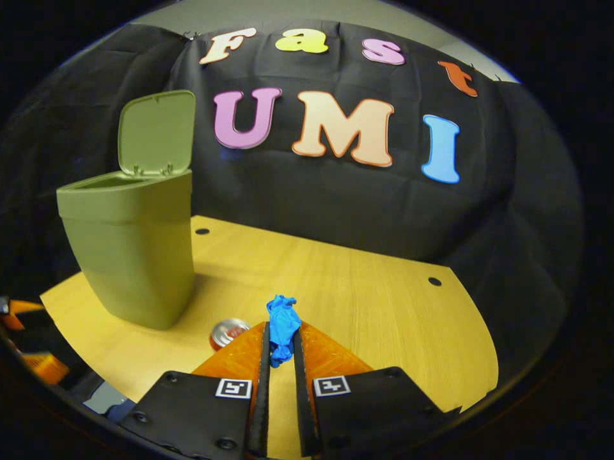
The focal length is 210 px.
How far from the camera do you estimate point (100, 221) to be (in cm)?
16.5

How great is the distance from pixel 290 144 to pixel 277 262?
488 millimetres

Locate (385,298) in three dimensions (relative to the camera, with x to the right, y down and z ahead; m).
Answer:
(0.216, 0.199, 0.510)

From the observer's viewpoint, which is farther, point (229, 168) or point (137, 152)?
point (229, 168)

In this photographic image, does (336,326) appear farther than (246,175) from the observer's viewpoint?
No

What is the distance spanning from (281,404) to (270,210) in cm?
75.0

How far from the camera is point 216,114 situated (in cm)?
73.1

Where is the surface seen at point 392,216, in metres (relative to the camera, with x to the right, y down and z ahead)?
(0.320, -0.061, 0.743)

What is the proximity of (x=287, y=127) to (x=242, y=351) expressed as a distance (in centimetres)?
80.2

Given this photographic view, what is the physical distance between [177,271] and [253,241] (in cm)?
45.1

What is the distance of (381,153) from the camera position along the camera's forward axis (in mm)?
678

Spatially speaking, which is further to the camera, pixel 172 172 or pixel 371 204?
pixel 371 204

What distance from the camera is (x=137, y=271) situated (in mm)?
213

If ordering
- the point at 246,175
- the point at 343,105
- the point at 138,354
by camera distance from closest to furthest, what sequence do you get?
the point at 138,354 < the point at 343,105 < the point at 246,175

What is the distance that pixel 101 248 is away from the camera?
182 mm

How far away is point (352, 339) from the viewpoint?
14.01 inches

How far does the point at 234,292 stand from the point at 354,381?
447 millimetres

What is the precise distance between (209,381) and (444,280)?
82.2cm

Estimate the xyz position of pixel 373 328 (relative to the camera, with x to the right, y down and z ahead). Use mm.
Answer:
(153, 233, 393)

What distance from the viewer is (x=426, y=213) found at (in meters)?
0.70

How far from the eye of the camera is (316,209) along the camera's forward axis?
797mm

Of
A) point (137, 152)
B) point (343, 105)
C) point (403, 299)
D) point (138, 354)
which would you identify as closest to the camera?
point (138, 354)

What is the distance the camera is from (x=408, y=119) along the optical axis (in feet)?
2.03
